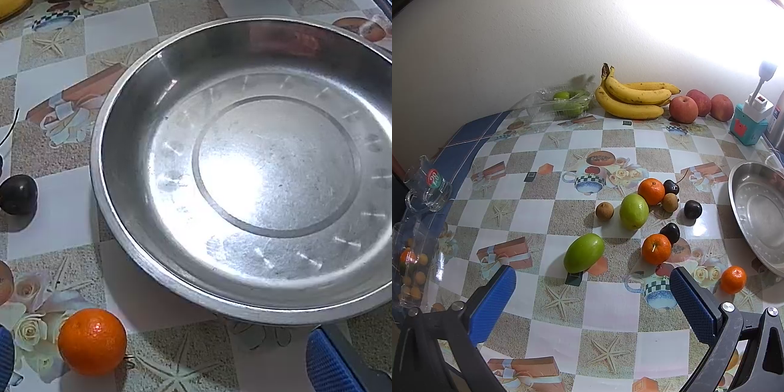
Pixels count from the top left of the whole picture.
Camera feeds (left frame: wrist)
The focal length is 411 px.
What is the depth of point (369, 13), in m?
0.321
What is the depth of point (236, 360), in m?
0.212
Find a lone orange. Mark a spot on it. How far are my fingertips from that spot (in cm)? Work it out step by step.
Where the fingertips would meet: pixel (160, 331), depth ≈ 12.9 cm
Lone orange: pixel (92, 341), depth ≈ 19.9 cm
Ahead = object depth - fingertip depth = 19.9 - 12.9 = 7.0 cm
Right of the fingertips ≈ -3.3 cm
Down from the fingertips ≈ 2.6 cm
Total distance = √(ahead² + right² + down²) = √(7.0² + (-3.3)² + 2.6²) = 8.2 cm
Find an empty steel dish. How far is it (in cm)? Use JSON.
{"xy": [273, 166], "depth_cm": 26.4}
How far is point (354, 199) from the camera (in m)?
0.243
